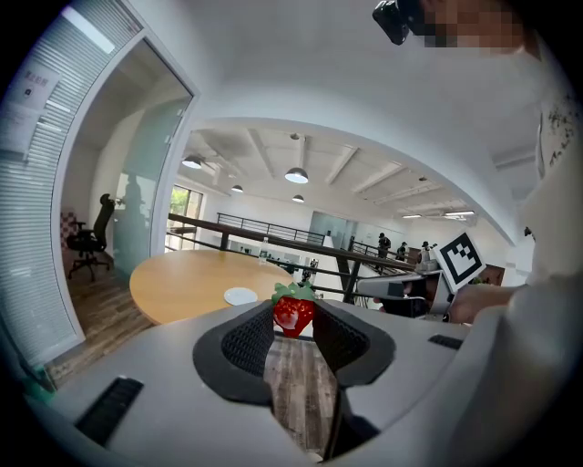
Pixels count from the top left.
The distance from the camera to the point at 363,223 is 6.6 m.
The distance separating the point at 341,205 and the point at 364,235 is roughly 2.0 m.
The scene depth at the point at 341,205 is 6.6 m.
From the point at 281,217 to the point at 363,223 it is 4.2 m.
Of the two, the point at 342,345 and the point at 277,296, the farther is the point at 277,296.
